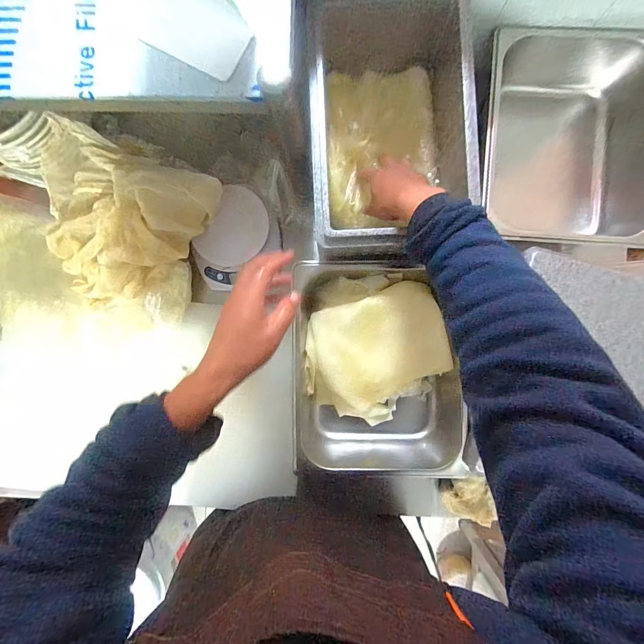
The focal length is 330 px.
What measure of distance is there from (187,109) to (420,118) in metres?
0.369

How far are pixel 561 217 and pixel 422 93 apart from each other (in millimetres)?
340

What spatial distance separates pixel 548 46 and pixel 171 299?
785 millimetres

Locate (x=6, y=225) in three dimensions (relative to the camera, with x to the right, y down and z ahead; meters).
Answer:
(-0.557, -0.170, 0.588)

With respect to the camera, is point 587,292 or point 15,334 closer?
point 587,292

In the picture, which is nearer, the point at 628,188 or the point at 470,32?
the point at 470,32

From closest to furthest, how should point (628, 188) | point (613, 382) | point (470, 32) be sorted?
point (613, 382) < point (470, 32) < point (628, 188)

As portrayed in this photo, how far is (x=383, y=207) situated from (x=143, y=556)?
53.12 inches

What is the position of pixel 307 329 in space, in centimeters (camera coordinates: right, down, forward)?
(-2.4, 1.3, 55.9)

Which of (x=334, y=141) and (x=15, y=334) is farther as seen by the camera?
(x=15, y=334)

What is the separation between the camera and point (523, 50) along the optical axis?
1.999 ft

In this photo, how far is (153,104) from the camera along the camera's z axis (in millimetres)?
343

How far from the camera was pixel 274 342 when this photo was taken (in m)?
0.354

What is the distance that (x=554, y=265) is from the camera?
47.9 centimetres

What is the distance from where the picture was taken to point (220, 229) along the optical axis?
0.581 metres

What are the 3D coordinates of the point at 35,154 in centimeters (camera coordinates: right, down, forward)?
(-44.5, -26.1, 51.9)

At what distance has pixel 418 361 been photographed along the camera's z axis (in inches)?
21.52

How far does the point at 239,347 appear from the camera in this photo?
1.106ft

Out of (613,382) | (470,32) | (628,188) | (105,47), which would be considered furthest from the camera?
(628,188)

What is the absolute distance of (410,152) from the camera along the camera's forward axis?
538 millimetres

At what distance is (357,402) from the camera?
1.842 ft

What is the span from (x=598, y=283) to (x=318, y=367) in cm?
42.1

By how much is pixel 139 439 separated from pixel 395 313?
0.375 m
